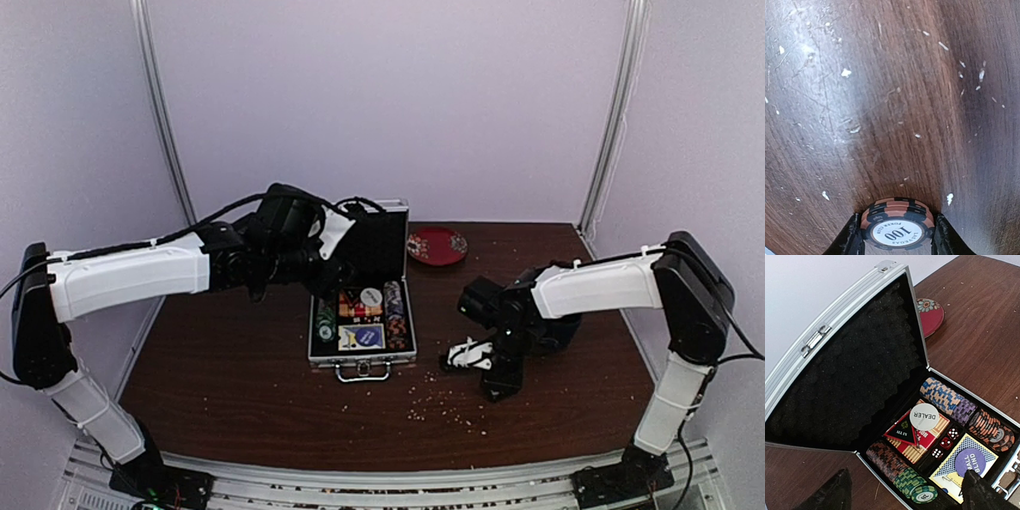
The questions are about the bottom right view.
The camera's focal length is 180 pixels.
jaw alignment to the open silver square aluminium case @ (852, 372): 5.9 cm to the left, 2.4 cm up
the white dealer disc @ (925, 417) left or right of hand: right
